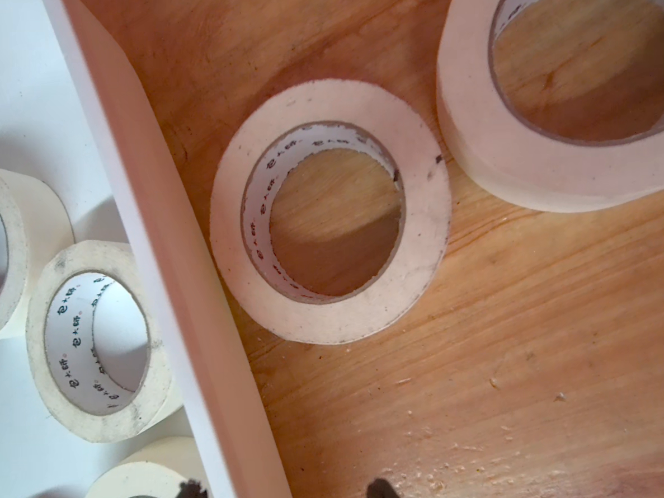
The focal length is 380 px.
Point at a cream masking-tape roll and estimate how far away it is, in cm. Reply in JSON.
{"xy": [323, 115], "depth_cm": 17.7}
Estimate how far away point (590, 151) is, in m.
0.14
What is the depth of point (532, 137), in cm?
15.0
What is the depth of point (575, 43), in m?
0.17
